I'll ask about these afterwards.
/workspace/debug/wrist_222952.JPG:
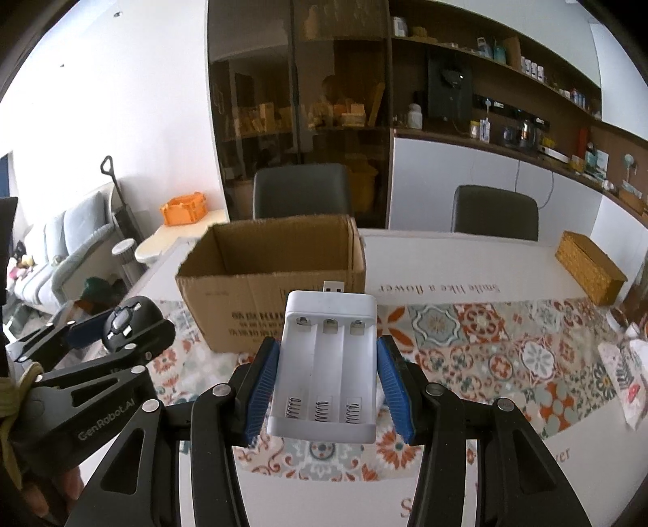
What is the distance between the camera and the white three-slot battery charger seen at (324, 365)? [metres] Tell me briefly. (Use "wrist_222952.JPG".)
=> About 0.111 m from the camera.
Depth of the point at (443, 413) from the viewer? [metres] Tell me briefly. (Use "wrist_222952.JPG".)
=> 0.061 m from the camera.
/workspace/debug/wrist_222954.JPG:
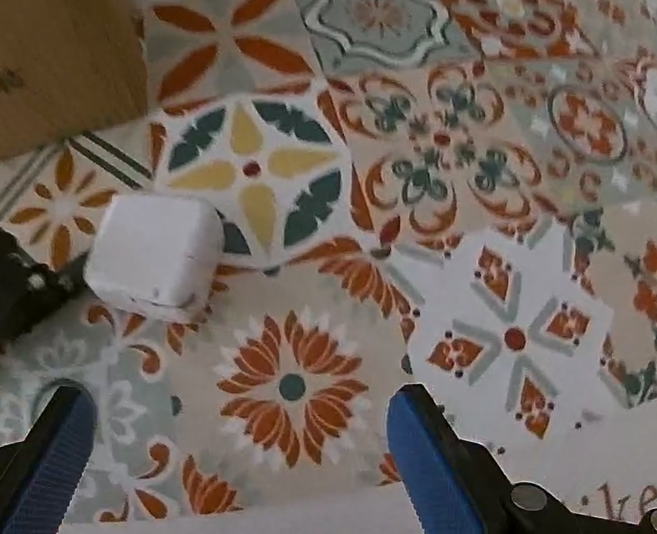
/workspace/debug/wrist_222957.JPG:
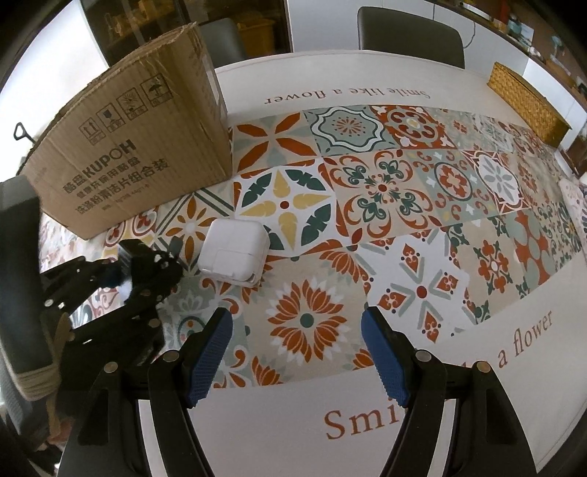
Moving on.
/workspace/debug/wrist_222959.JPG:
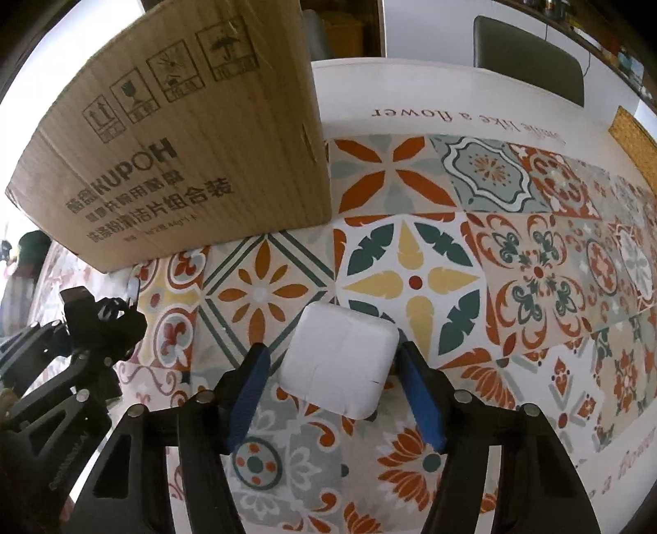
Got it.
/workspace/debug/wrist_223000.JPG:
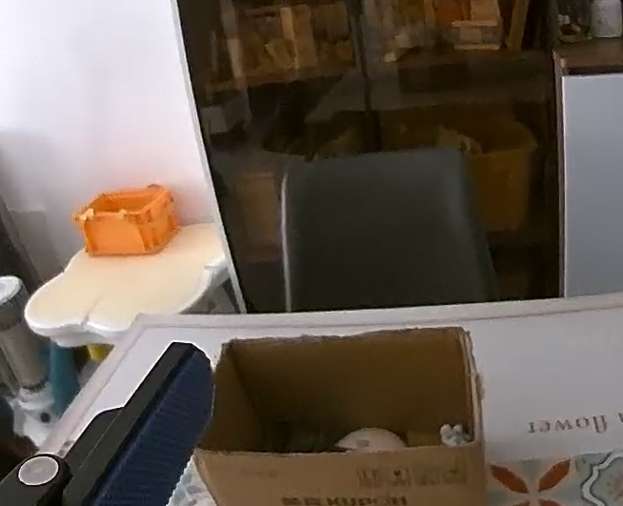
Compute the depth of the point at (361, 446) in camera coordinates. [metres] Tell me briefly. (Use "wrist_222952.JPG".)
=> 0.242 m.
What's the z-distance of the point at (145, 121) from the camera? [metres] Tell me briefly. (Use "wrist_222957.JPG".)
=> About 0.118 m.
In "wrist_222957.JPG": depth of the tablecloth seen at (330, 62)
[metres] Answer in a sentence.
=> The depth is 0.328 m.
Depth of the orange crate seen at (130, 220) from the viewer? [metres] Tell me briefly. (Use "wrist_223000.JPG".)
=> Close to 1.711 m.
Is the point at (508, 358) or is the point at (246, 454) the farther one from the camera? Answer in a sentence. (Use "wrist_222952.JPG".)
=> The point at (508, 358) is farther.
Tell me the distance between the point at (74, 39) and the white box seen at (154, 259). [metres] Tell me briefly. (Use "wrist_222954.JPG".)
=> Best guess: 0.101 m.
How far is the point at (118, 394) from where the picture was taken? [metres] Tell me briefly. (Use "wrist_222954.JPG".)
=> 0.182 m from the camera.
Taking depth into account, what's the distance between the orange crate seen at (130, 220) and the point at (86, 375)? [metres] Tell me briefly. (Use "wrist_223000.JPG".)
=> Estimated: 0.489 m.
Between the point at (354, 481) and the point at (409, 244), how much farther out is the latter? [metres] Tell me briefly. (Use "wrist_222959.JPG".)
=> Approximately 0.051 m.
